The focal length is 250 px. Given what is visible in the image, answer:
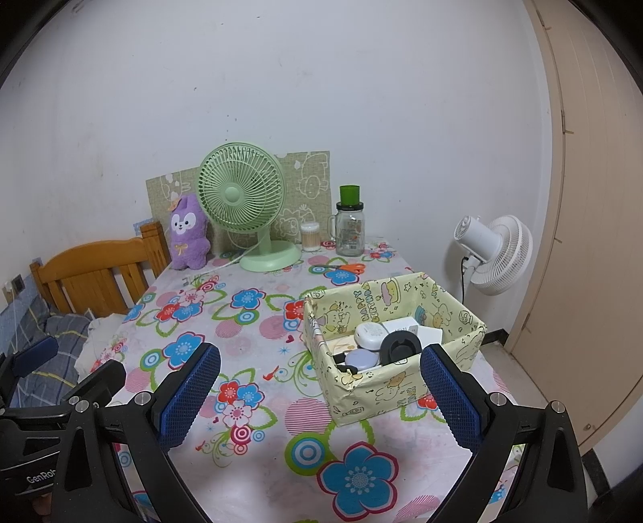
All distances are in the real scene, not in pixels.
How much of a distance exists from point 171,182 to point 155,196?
77 mm

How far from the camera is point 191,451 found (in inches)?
8.44

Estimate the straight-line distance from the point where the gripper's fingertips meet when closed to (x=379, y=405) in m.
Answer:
0.16

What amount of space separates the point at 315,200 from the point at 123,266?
72.8 cm

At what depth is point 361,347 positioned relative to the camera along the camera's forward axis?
34.1cm

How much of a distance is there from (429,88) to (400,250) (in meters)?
0.58

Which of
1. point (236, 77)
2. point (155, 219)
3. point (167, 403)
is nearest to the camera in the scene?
point (167, 403)

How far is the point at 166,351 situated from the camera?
36.9 centimetres

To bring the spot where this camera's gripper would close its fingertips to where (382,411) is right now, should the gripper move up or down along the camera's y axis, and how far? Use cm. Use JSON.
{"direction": "down", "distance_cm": 12.1}

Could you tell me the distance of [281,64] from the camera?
51.3 centimetres

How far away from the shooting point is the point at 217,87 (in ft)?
1.71

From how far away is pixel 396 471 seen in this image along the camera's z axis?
7.61 inches

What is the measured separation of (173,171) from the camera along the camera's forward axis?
621 mm

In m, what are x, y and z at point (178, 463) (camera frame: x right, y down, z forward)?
(-0.169, 0.224, 0.195)

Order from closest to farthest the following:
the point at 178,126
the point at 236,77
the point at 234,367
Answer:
the point at 234,367
the point at 236,77
the point at 178,126

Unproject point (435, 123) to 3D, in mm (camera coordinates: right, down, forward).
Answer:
(378, -499, 633)

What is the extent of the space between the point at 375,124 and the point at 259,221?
462mm

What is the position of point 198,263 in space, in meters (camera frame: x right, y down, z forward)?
(-0.351, -0.035, 0.657)

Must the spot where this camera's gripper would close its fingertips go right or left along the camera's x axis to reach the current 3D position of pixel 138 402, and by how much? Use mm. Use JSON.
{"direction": "left", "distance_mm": 65}

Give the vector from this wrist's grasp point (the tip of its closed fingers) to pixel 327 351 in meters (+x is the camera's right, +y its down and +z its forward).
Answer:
(0.007, 0.038, 0.110)

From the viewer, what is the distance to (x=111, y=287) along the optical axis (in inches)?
28.53

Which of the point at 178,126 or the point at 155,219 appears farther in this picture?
the point at 155,219

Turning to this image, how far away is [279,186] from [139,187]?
0.53m

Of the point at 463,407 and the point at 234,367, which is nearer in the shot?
the point at 463,407

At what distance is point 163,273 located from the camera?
0.65m

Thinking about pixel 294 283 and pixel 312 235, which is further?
pixel 312 235

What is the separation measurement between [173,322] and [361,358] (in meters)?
0.38
